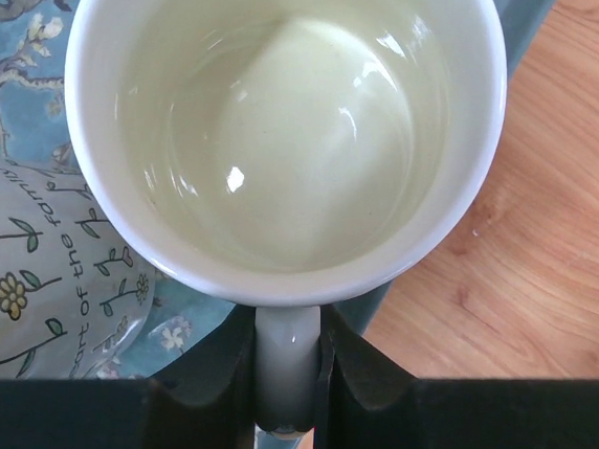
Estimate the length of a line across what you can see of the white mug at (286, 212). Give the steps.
Actual size ≈ 7.3 cm
Opposite edges: (106, 212), (463, 212)
Size in the image = 463 - 106 = 357 px
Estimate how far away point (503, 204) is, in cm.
18.4
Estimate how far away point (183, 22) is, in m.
0.12
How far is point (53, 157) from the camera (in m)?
0.19
